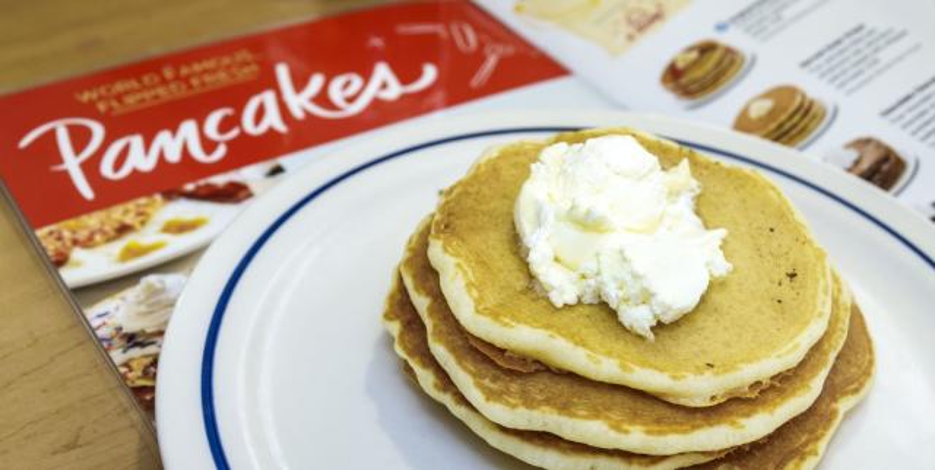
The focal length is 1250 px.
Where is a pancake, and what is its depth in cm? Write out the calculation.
Position in the image: (607, 402)
Endpoints: (431, 349), (808, 406)
Apparent span = √((808 − 431)² + (406 − 349)²) = 381 px
True span ≈ 11.2 cm
Depth = focal length × true span / apparent span = 1250 × 11.2 / 381 = 36.7 cm
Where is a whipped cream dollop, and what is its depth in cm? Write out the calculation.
Position in the image: (617, 231)
Endpoints: (531, 172), (706, 289)
Apparent span = √((706 − 531)² + (289 − 172)²) = 211 px
True span ≈ 6.5 cm
Depth = focal length × true span / apparent span = 1250 × 6.5 / 211 = 38.5 cm
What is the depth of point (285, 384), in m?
0.398
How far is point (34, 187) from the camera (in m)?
0.485
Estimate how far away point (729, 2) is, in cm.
57.6
